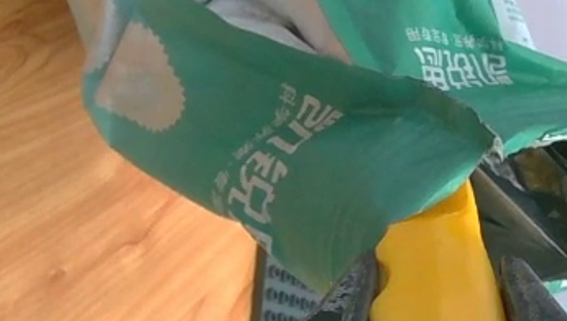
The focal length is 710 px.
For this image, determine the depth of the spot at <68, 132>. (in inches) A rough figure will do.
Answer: I'd estimate 15 in.
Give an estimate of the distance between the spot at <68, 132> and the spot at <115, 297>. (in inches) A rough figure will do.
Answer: They're about 4 in apart.
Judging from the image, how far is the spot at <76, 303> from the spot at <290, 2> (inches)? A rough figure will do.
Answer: My estimate is 9 in.
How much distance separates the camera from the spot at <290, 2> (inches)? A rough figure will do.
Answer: Roughly 9 in from the viewpoint.
